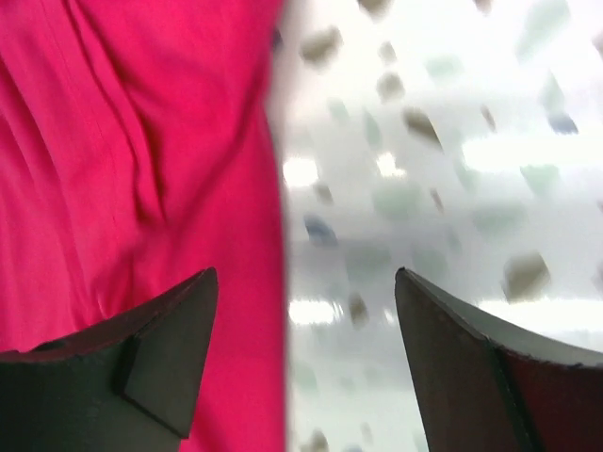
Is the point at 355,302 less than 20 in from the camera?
yes

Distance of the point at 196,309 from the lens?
Close to 120 mm.

